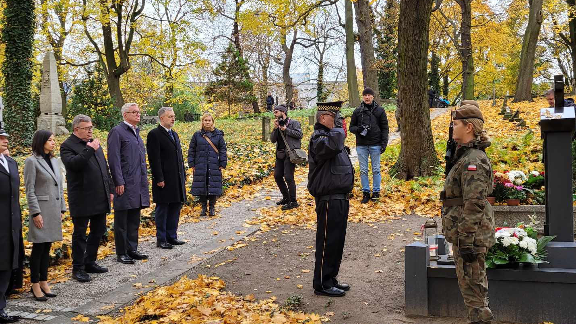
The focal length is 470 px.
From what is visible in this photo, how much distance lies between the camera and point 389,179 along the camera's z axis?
11.0m

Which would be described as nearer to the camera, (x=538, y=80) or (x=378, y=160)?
(x=378, y=160)

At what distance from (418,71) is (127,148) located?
6807mm

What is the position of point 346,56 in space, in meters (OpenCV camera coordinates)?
(3.12, -5.59, 25.41)

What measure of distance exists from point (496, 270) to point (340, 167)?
1.83 m

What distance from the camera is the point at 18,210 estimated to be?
17.3 ft

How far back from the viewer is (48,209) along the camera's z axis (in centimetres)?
560

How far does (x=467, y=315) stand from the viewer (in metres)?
4.13

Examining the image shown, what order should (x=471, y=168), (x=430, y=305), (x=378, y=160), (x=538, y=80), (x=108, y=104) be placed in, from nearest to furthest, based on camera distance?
(x=471, y=168) → (x=430, y=305) → (x=378, y=160) → (x=108, y=104) → (x=538, y=80)

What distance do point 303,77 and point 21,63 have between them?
128 ft

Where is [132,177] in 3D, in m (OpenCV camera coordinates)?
(-2.28, 0.23, 6.85)

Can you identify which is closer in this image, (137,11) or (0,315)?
(0,315)

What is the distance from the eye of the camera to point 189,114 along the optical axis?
3289 centimetres

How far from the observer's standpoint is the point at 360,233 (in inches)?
306

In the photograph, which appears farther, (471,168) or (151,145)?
(151,145)

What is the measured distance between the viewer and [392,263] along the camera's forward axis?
248 inches

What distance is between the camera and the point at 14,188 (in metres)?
5.22

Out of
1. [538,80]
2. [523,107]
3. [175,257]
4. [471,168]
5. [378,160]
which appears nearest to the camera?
[471,168]

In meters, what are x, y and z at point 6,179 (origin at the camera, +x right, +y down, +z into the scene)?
(-3.08, 0.19, 5.07)

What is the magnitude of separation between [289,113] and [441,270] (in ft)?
78.2

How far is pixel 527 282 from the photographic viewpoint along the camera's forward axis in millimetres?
4378

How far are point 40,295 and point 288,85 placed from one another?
28.5 metres

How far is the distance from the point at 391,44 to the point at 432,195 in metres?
27.7
